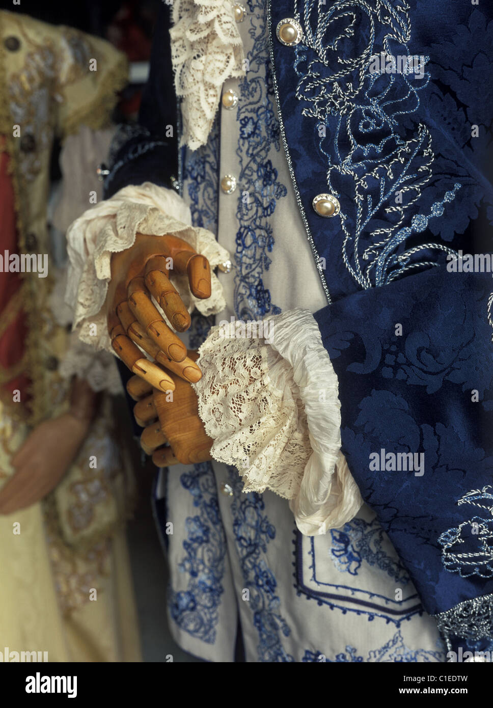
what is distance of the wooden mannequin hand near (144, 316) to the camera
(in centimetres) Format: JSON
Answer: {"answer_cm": 91.3}
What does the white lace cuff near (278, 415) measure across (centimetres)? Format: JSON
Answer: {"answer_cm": 13.8}
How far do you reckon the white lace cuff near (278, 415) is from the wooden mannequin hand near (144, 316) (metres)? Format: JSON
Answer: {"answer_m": 0.172}
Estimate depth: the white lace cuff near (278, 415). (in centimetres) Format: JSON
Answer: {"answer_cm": 90.5}
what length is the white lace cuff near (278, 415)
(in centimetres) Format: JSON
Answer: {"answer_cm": 23.0}
